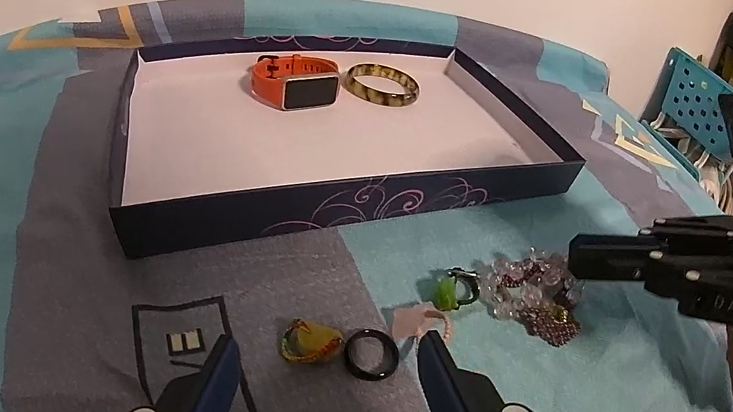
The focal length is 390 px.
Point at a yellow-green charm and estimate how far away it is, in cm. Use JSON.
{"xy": [308, 340], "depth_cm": 14.3}
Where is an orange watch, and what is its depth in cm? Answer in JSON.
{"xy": [296, 84], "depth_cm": 24.3}
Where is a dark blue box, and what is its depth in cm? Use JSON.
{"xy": [349, 213], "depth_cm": 18.9}
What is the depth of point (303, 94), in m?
0.25
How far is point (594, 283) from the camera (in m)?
0.20
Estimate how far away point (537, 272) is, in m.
0.19
